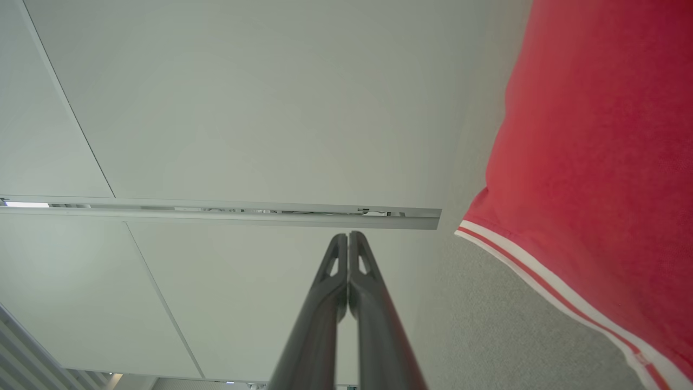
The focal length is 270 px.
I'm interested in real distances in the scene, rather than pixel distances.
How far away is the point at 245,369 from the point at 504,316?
1403 mm

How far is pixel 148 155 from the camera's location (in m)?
0.742

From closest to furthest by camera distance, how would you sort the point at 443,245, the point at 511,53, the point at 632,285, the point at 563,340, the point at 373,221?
the point at 632,285 < the point at 563,340 < the point at 511,53 < the point at 443,245 < the point at 373,221

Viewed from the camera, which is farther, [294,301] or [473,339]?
[294,301]

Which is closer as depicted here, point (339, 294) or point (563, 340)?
point (339, 294)

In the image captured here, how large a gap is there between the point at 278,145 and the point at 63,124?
1.993 ft

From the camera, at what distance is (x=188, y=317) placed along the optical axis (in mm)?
1112

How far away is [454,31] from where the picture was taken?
0.562 meters

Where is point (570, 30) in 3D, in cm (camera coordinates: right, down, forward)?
(10.8, -8.9, 12.3)

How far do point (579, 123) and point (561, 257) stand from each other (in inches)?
2.62

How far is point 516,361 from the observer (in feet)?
0.727

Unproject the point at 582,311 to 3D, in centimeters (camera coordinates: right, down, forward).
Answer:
(11.6, 4.8, 12.7)

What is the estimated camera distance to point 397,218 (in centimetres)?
81.8

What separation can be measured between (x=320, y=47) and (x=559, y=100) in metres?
0.581

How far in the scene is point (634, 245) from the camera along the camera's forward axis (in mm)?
102

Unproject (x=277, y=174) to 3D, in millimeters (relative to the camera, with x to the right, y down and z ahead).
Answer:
(-198, -116, 759)

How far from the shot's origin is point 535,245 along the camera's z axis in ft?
0.497

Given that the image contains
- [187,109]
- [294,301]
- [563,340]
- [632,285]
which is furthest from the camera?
[294,301]

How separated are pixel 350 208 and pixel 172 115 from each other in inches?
20.95

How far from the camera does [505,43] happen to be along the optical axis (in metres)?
0.263

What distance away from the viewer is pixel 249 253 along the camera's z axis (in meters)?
0.910

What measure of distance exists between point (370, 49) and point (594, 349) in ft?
2.067
